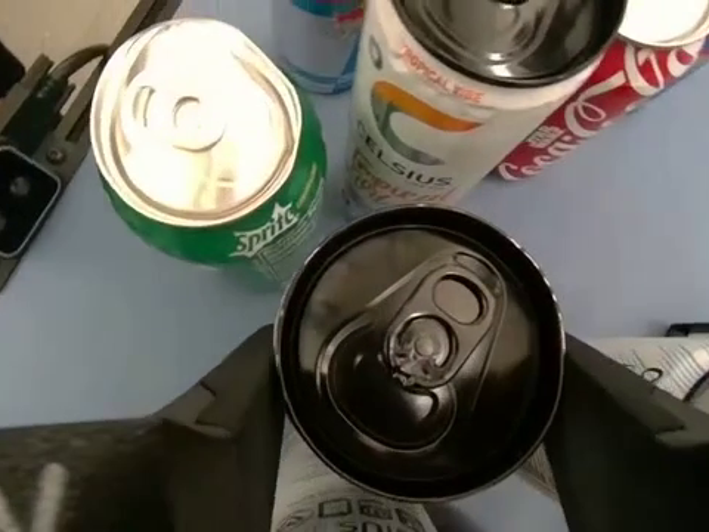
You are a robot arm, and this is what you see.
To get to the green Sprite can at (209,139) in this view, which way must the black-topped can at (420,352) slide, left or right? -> Left.
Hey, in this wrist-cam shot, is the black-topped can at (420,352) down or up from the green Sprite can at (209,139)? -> Down.
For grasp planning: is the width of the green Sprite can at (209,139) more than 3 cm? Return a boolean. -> True
